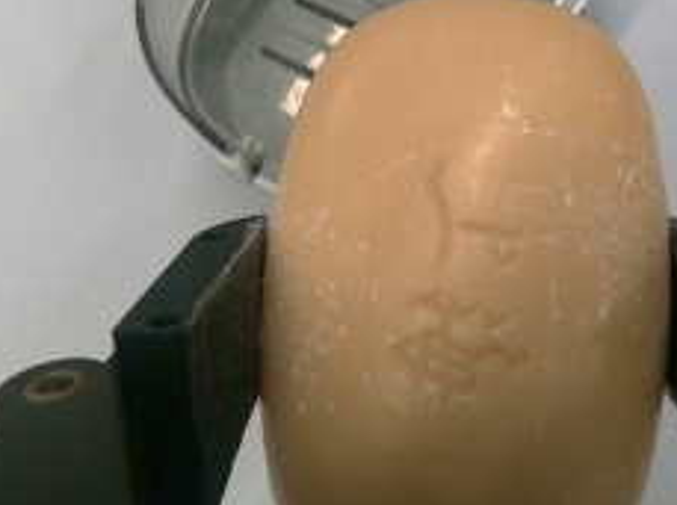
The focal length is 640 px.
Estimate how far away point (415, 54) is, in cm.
9.0
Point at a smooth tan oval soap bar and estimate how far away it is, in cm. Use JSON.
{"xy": [465, 270], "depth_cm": 8.0}
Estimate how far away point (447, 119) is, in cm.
8.5
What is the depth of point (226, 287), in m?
0.08
